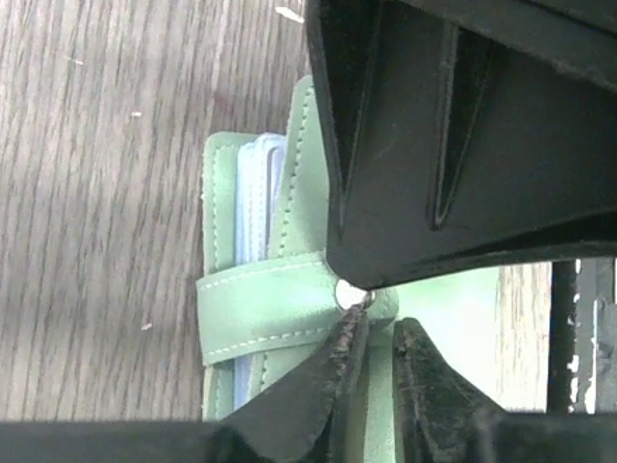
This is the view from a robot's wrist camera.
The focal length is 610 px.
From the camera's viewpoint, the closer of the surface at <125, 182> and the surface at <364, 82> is the surface at <364, 82>.
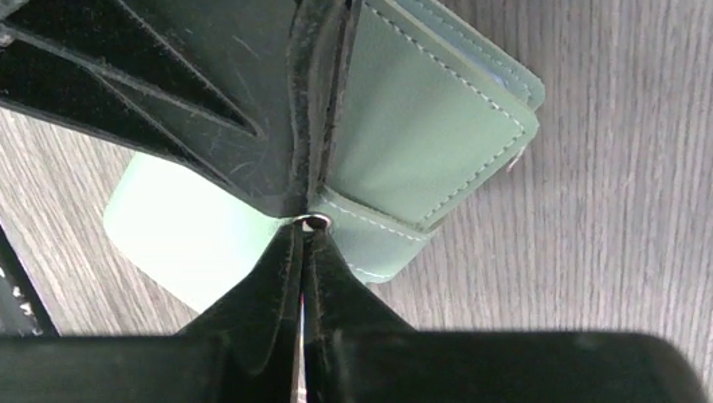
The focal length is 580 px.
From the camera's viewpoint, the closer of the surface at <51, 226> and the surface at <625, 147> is the surface at <625, 147>.
